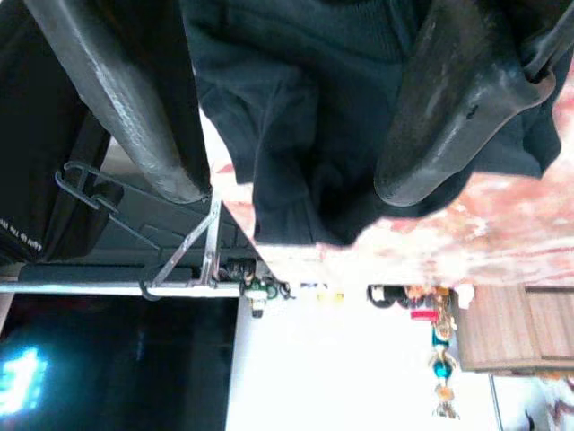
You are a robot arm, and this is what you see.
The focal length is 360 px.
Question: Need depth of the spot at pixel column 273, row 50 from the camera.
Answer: 19.4 centimetres

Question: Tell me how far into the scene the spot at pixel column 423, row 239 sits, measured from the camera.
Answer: 52.1 centimetres

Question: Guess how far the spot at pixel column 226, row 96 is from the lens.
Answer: 23.4 centimetres

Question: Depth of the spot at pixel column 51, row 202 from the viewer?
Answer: 78.9 centimetres

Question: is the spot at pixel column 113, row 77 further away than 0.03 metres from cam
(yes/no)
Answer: yes

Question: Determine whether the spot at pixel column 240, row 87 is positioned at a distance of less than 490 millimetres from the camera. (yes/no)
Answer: yes

